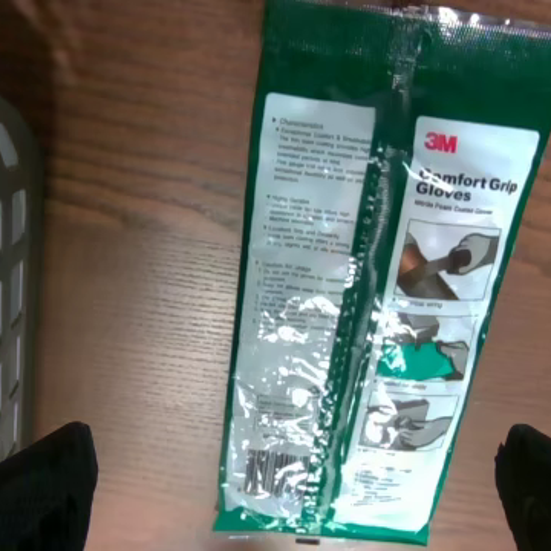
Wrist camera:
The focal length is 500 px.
The forward offset of the packet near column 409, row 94 from the gripper's fingertips along the tool axis is 168 mm.
Seen from the hand camera, aiming at the packet calls for a shift up.
The lateral correction needed for the packet is to the right.
